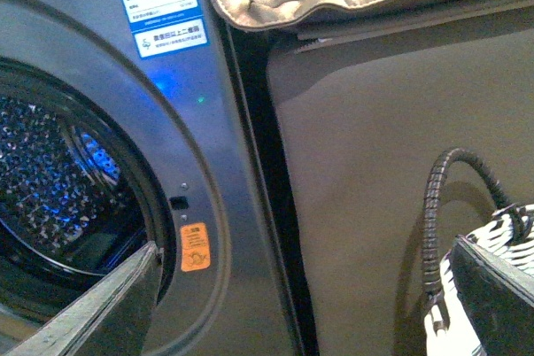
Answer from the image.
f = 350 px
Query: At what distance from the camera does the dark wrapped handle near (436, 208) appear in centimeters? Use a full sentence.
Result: The estimated depth of the dark wrapped handle near (436, 208) from the camera is 24.4 centimeters.
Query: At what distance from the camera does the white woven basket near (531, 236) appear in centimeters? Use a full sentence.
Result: The estimated depth of the white woven basket near (531, 236) from the camera is 32.3 centimeters.
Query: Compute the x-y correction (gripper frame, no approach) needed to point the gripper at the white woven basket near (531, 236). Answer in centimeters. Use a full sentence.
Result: The in-plane displacement from the gripper axis to the white woven basket near (531, 236) amounts to 23.5 centimeters right and 14.7 centimeters down.
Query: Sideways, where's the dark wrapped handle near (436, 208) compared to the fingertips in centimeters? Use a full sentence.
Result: Laterally, the dark wrapped handle near (436, 208) lies away from the gripper tips by 10.9 centimeters right.
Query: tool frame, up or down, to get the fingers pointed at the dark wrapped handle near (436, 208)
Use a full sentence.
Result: In the end effector's frame, the vertical direction toward the dark wrapped handle near (436, 208) is down.
